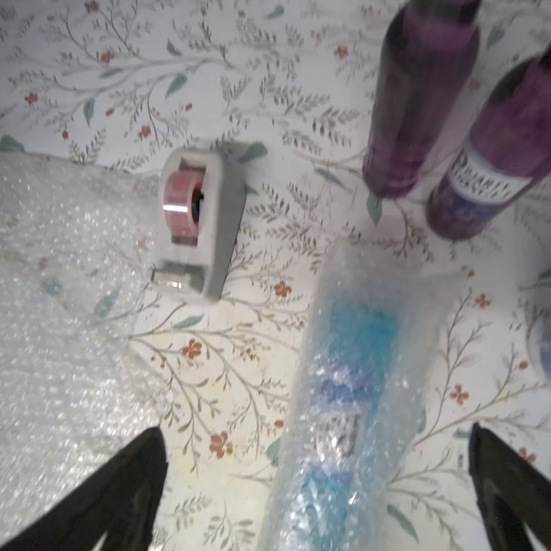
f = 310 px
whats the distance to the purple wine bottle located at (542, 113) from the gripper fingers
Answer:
around 16.6 cm
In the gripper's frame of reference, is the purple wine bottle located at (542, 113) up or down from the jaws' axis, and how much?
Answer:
8.4 cm up
